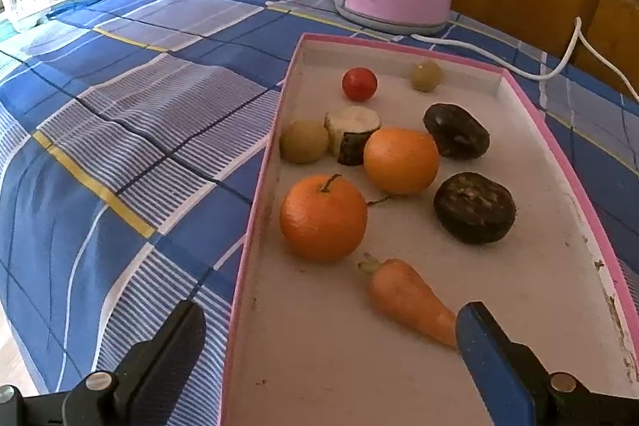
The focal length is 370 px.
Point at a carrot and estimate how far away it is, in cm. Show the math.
Location: (400, 294)
Endpoints: (398, 321), (422, 279)
Size in pixels = √((422 − 398)² + (321 − 279)²) = 48 px
Physical size ≈ 2.1 cm
Distance = focal length × physical size / size in pixels = 370 × 2.1 / 48 = 16.2 cm
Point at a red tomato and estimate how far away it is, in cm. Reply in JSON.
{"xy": [361, 82], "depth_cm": 26.3}
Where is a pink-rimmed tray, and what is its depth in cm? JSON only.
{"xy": [330, 390], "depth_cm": 13.4}
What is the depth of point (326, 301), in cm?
16.1
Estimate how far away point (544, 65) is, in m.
0.415
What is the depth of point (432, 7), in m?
0.375
